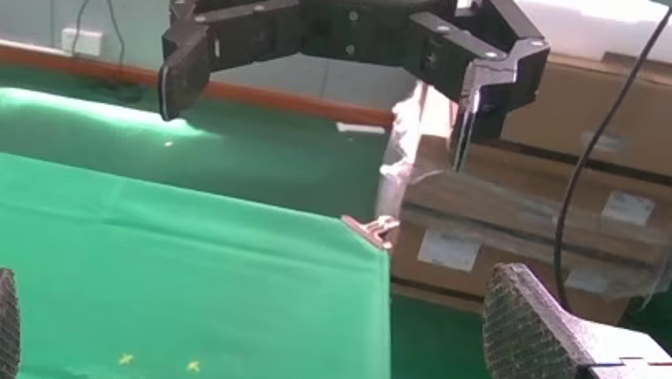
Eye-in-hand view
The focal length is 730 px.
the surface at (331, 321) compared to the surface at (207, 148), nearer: the surface at (331, 321)
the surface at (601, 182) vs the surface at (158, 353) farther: the surface at (601, 182)
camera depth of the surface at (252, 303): 739 millimeters
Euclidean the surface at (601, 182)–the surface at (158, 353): 1446 millimeters
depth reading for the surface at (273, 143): 2889 millimeters
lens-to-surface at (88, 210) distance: 836 millimeters
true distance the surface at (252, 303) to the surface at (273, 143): 2176 millimeters
